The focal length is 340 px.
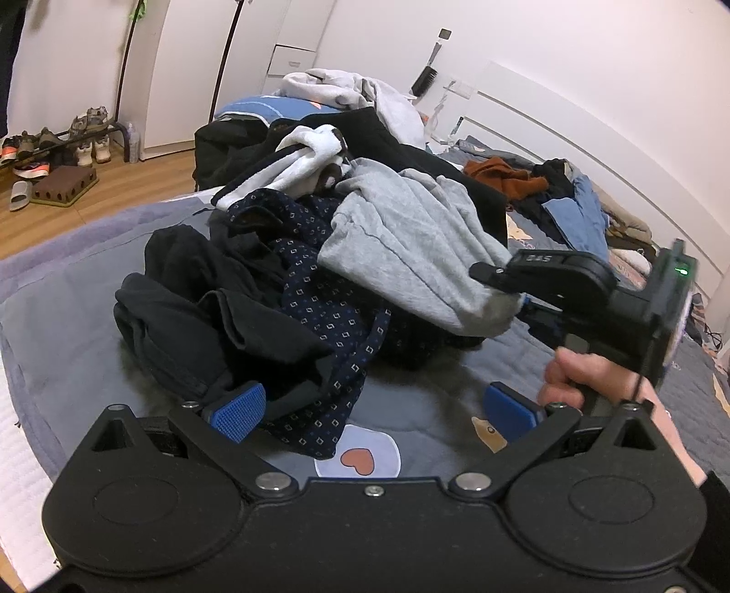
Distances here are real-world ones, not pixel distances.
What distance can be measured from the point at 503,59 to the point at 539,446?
195.0cm

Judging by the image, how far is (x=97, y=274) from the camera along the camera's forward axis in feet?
0.90

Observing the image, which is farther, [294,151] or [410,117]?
[410,117]

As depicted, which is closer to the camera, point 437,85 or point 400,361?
point 400,361

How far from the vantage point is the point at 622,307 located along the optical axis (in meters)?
0.17

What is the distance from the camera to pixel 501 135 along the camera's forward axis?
151.9 centimetres

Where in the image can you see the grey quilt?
(59, 319)

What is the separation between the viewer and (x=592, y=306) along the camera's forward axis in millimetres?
192

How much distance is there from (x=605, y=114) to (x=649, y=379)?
5.690 feet

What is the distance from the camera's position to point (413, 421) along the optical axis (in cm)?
29.4

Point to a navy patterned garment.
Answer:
(320, 297)

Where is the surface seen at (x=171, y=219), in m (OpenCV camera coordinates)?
(-0.267, -0.105, 0.380)

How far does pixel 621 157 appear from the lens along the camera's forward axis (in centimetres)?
124.3

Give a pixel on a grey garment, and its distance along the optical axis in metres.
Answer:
[411, 256], 0.281 metres

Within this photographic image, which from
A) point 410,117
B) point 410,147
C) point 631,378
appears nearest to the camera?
point 631,378

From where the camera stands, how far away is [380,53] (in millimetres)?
1682

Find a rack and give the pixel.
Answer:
[55, 146]

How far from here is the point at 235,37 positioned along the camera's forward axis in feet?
4.13

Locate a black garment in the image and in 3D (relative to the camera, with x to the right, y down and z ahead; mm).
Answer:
(192, 310), at (-106, 7, 177)

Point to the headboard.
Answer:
[589, 143]

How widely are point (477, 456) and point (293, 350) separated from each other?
20.5 cm

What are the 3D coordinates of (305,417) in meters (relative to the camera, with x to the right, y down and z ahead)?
(-0.049, 0.083, 0.226)

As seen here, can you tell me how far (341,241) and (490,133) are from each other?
1.64 meters
